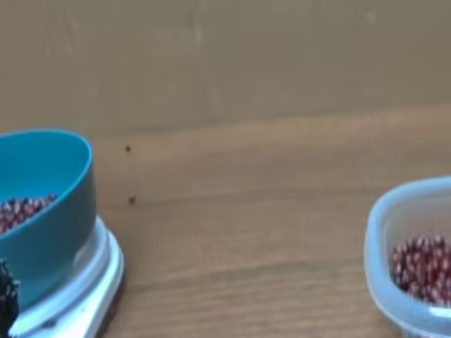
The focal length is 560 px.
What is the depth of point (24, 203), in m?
0.434
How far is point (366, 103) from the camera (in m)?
0.627
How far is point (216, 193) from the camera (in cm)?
51.2
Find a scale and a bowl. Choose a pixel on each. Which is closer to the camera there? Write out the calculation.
Scale: at (57, 328), depth ≈ 34.5 cm
Bowl: at (30, 163), depth ≈ 43.9 cm
Comparison: 34.5 < 43.9
Closer: scale
